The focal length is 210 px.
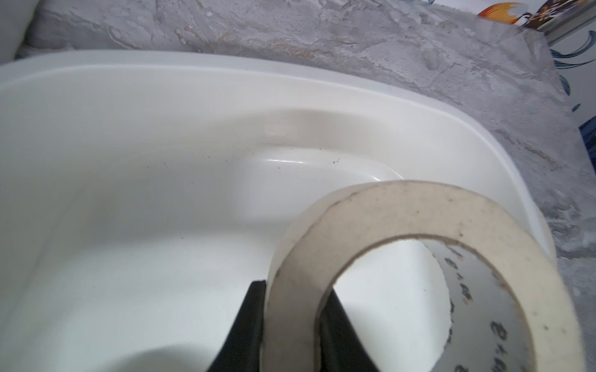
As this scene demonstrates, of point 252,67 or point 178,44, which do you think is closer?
point 252,67

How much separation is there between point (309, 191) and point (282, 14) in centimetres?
18.7

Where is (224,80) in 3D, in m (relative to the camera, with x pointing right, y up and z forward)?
(-0.041, 0.055, 0.115)

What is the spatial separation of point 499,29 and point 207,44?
0.450 metres

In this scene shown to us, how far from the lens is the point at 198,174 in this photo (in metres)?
0.175

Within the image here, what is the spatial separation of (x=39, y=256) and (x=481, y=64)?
0.508 meters

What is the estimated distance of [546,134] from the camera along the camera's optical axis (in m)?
0.320

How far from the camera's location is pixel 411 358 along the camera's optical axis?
20.0 cm

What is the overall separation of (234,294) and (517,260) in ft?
0.538

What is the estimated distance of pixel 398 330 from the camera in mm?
201

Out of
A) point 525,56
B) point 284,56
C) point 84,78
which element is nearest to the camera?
point 84,78

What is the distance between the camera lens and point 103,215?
0.496 ft

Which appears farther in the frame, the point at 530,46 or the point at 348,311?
the point at 530,46

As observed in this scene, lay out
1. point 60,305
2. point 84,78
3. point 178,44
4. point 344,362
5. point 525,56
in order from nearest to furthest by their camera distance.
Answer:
point 344,362 < point 84,78 < point 60,305 < point 178,44 < point 525,56

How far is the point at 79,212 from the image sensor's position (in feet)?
0.472

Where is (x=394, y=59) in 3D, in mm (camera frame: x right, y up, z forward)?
(120, 149, 264)

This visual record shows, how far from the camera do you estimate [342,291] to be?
193 millimetres

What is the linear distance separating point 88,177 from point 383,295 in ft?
0.816

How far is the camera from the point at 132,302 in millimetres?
150

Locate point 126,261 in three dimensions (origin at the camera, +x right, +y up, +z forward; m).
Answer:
(-0.122, -0.050, 0.153)

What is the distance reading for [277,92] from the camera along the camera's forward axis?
0.126 meters

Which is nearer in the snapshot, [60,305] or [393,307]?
[60,305]

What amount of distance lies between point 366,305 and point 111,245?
207 mm
